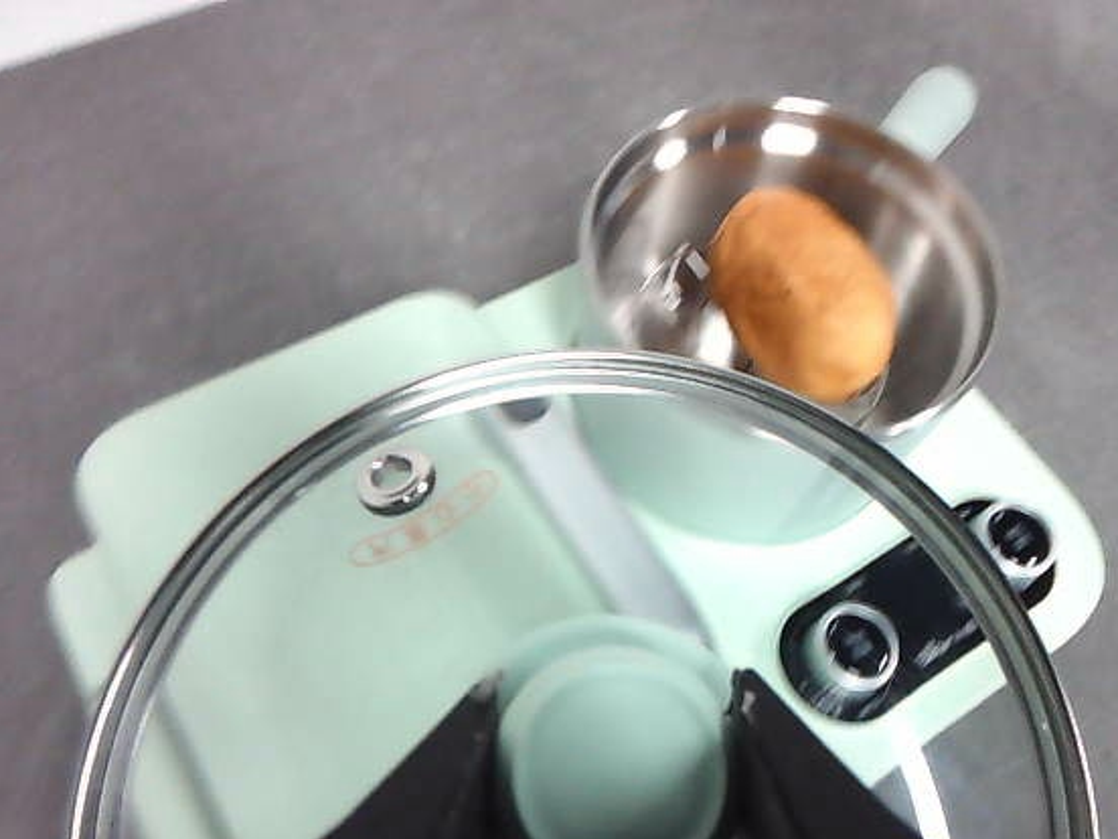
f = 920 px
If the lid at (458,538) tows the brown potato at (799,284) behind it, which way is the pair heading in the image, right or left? Left.
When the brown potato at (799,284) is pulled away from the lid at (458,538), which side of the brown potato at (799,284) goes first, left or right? Right.
